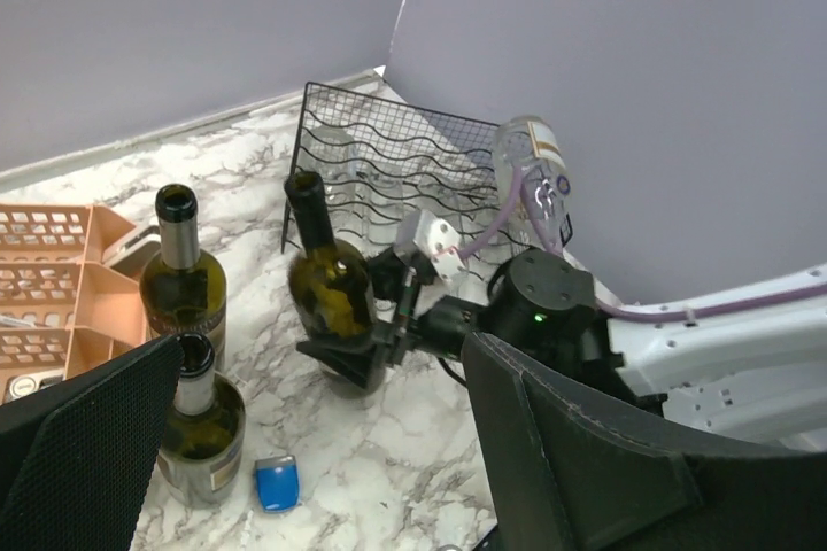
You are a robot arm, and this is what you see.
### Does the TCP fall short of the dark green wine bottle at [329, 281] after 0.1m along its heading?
yes

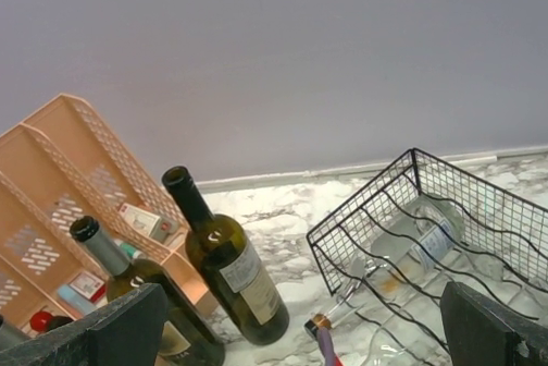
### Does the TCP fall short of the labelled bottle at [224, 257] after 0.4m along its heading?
no

